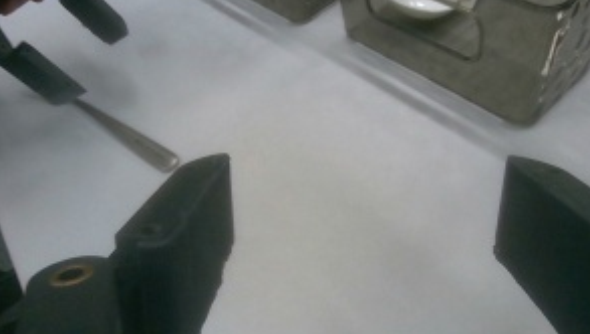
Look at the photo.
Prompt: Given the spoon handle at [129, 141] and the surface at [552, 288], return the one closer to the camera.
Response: surface at [552, 288]

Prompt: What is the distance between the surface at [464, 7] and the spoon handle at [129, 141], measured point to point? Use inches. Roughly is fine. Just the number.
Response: 9

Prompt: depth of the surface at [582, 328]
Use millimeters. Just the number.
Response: 72

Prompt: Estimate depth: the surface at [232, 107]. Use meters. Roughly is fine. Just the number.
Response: 0.30

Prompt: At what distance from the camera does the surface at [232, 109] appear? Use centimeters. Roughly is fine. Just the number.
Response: 30

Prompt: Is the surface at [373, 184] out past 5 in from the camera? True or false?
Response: True

